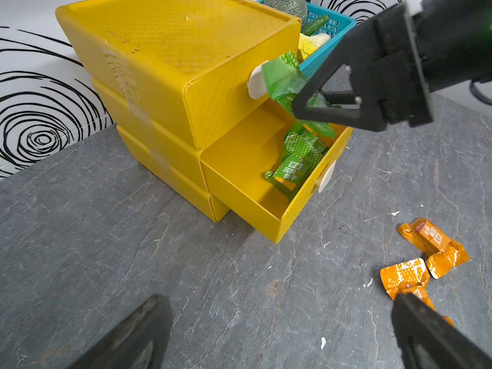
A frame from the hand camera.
- Which lies nearer to the arm's fingertips, the yellow drawer at (172, 41) or the green cookie packet at (284, 76)? Reply in plain English.
- The jaws are nearer to one of the yellow drawer at (172, 41) and the green cookie packet at (284, 76), namely the green cookie packet.
